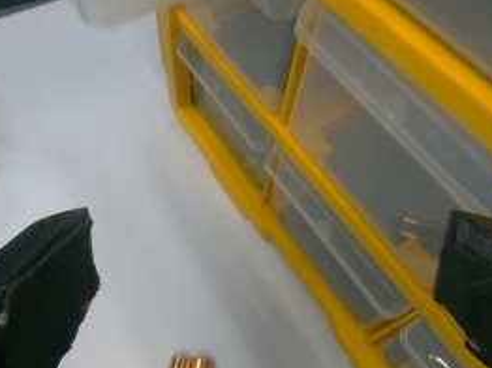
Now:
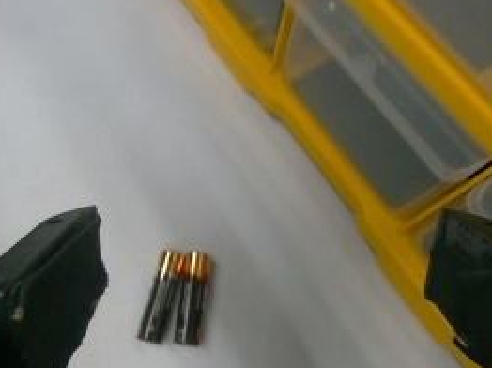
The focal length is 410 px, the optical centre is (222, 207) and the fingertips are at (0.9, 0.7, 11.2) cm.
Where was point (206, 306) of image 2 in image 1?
out of view
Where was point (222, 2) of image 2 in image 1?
[223, 143]
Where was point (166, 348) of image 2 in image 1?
out of view
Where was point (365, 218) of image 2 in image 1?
[338, 331]
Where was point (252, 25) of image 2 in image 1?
[246, 164]
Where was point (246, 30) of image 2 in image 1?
[242, 168]
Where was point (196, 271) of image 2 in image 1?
out of view
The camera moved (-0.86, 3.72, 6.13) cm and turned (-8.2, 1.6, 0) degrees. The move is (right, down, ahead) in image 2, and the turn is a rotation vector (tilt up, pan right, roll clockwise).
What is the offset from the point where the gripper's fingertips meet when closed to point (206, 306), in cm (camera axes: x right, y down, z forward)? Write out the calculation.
Match in image 1: out of view, so can't triangulate
Depth by eye ≈ 22.9 cm
Right of the camera = (x − centre x) × depth ÷ focal length = (206 − 222) × 22.9 ÷ 410 = -0.9 cm
Down from the camera = (y − centre y) × depth ÷ focal length = (306 − 207) × 22.9 ÷ 410 = 5.5 cm
From the fingertips = (right, down, depth) − fingertips = (-0.9, 5.5, 22.9) − (0.9, 0.7, 11.2) = (-1.8, 4.8, 11.7) cm
Between the fingers? no
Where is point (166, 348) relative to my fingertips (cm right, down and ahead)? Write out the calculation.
Match in image 1: out of view, so can't triangulate
Depth by eye ≈ 22.0 cm
Right of the camera = (x − centre x) × depth ÷ focal length = (166 − 222) × 22.0 ÷ 410 = -3.0 cm
Down from the camera = (y − centre y) × depth ÷ focal length = (348 − 207) × 22.0 ÷ 410 = 7.6 cm
From the fingertips = (right, down, depth) − fingertips = (-3.0, 7.6, 22.0) − (0.9, 0.7, 11.2) = (-3.9, 6.9, 10.8) cm
Between the fingers? no
